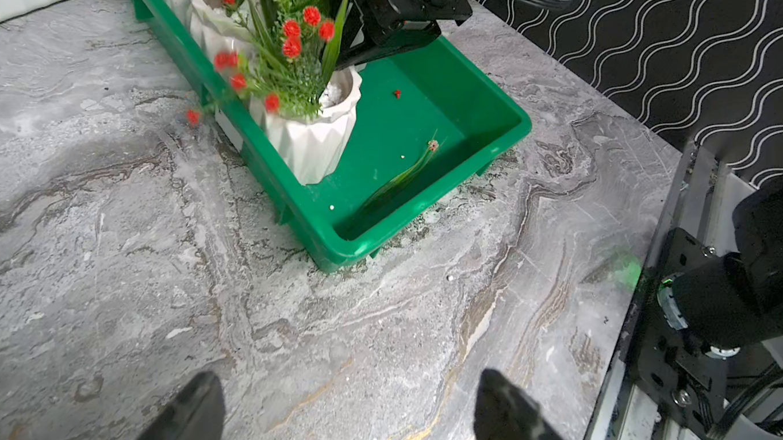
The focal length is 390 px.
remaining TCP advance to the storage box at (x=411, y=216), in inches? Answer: 6.5 inches
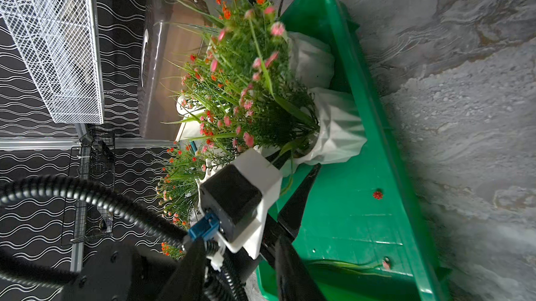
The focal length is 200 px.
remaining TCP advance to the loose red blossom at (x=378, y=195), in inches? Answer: 4.5 inches
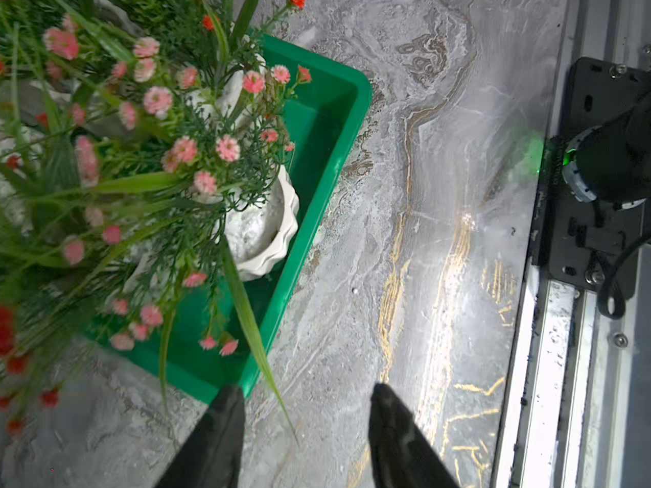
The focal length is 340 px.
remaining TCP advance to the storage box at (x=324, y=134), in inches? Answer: 9.8 inches
